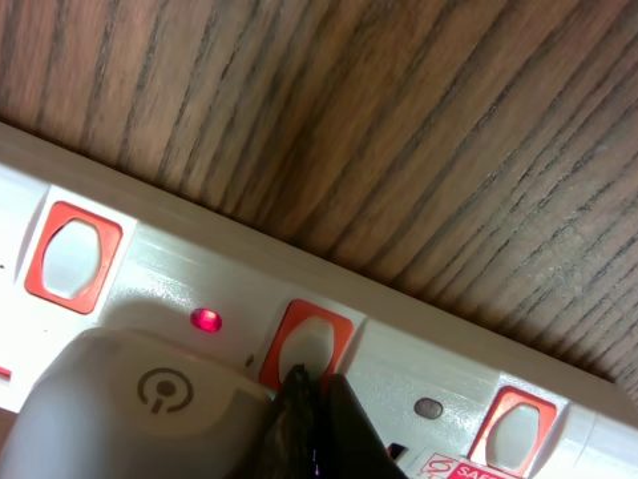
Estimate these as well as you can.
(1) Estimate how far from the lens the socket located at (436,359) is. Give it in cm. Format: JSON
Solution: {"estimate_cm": 10.0}
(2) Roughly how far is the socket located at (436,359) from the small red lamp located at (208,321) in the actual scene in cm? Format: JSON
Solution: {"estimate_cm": 5.3}
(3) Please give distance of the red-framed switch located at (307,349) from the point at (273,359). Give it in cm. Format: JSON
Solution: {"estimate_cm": 0.9}
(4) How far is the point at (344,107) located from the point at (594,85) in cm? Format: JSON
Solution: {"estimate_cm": 5.3}
